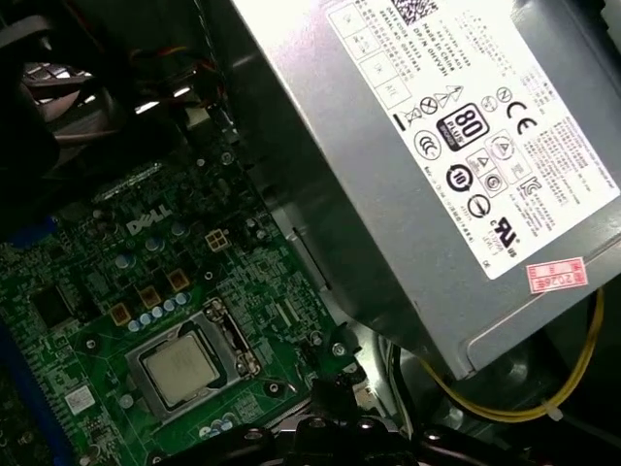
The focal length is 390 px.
Q: Need depth of pixel (333, 304) from the camera.
A: 0.235 metres
Q: Say whether pixel (616, 247) sits closer to the lens than pixel (179, 260) does.
A: yes
Q: how far is it pixel (422, 120) to the grey power supply near (465, 147)
A: 0.012 metres
Q: What depth does the camera see the grey power supply near (465, 147) at?
A: 0.094 metres
Q: pixel (422, 120) or pixel (133, 221) nearer to camera
A: pixel (422, 120)
Q: Can you tell how far pixel (320, 417) is from the camera?
A: 0.109 metres
Q: From the camera, how far is pixel (315, 311)?
A: 0.228 metres
Q: Roughly how far is pixel (320, 417) from pixel (133, 221) in the actual scene?
A: 0.167 metres
